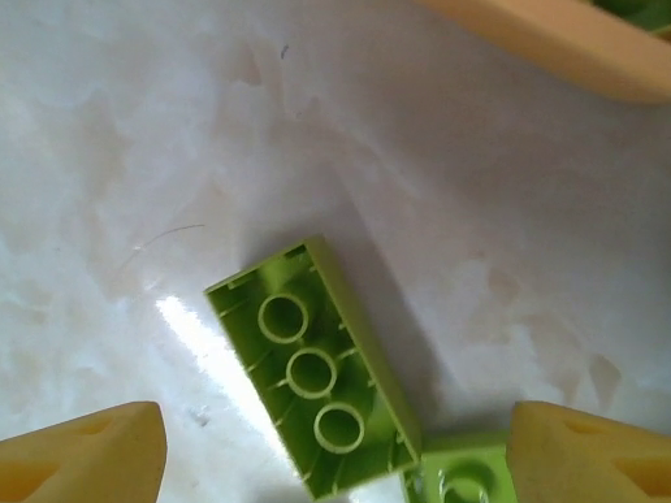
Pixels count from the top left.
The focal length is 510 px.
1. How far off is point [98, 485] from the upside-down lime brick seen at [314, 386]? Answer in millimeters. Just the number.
71
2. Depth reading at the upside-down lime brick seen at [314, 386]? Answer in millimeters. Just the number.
135
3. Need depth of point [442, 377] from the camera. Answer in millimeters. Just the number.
148
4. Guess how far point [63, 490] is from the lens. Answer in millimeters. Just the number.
63
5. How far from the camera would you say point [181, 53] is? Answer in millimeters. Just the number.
151
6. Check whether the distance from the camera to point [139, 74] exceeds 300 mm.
No.
